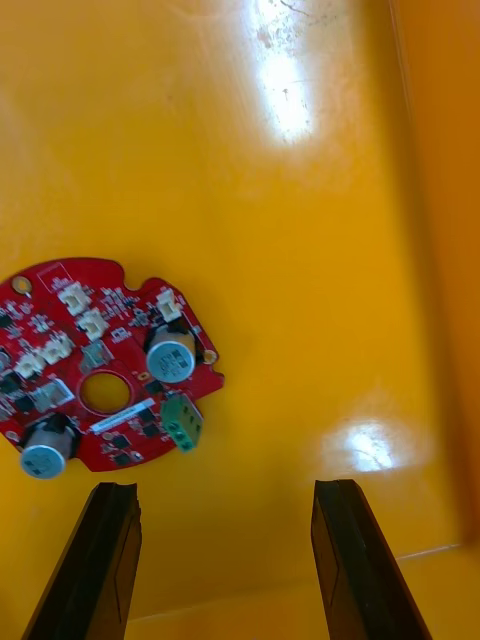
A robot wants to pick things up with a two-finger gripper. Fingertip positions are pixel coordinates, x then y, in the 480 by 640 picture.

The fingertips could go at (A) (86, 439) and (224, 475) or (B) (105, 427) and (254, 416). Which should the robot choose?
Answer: B

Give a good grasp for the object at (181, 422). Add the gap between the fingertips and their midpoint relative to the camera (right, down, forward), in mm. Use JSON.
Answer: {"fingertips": [[149, 437], [218, 394]], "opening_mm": 32, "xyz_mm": [-18, 41, 151]}

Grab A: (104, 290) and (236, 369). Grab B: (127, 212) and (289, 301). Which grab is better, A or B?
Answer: A

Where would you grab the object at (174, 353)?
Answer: [[118, 315], [226, 350]]

